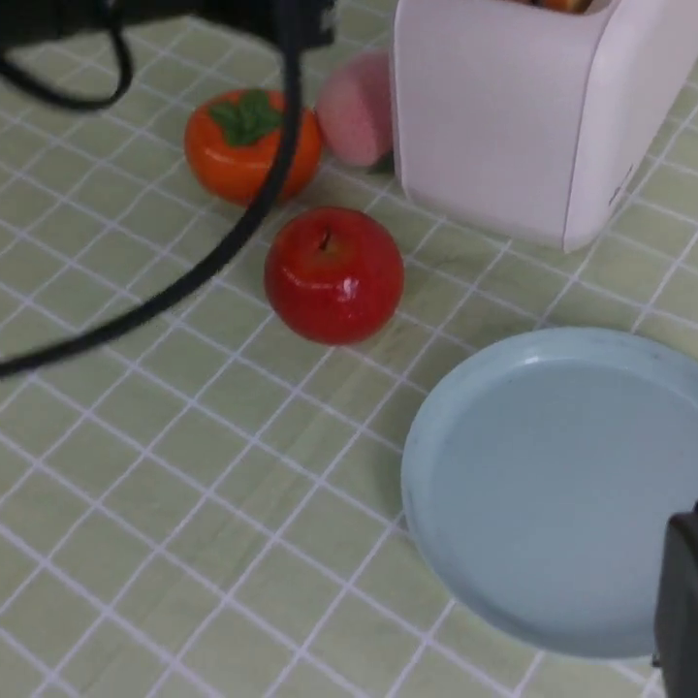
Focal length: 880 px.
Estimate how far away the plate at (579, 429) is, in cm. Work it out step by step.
Actual span ≈ 18.2 cm
Edge pixels: (467, 606), (688, 357)
Span in the image = √((688 − 467)² + (606 − 357)²) = 333 px
Depth = focal length × actual span ÷ span in the image = 880 × 18.2 ÷ 333 = 48.1 cm
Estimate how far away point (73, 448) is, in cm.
51.9
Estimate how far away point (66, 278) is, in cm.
59.7
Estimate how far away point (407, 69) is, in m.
0.473
